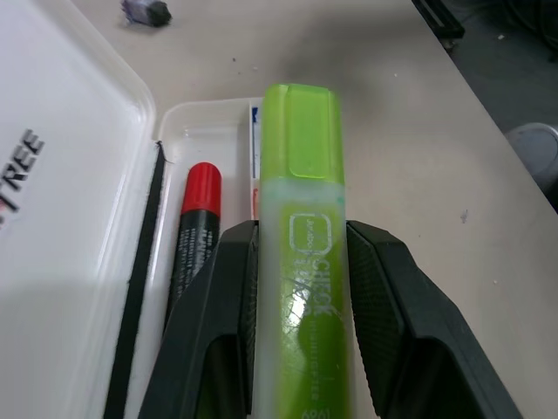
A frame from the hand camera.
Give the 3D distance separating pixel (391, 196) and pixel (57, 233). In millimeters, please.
156 millimeters
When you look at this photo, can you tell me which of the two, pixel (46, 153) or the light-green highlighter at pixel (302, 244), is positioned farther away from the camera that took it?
pixel (46, 153)
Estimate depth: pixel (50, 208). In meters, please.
0.132 meters
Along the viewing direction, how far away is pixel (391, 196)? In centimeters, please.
18.4 centimeters
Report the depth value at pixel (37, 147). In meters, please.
0.134 meters
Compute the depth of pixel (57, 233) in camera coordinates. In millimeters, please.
132 millimeters
